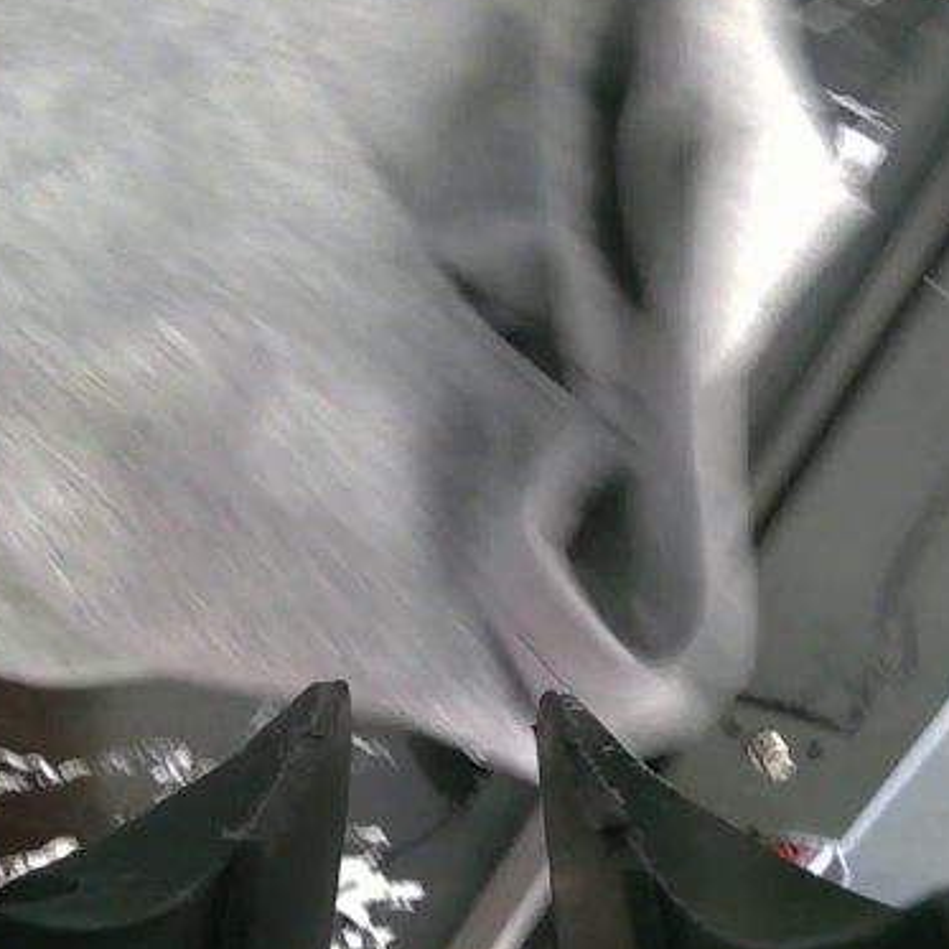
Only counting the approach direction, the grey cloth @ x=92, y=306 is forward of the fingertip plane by 0.084m.
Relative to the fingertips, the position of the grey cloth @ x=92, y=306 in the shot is higher.
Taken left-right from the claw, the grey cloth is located 0.070m left.
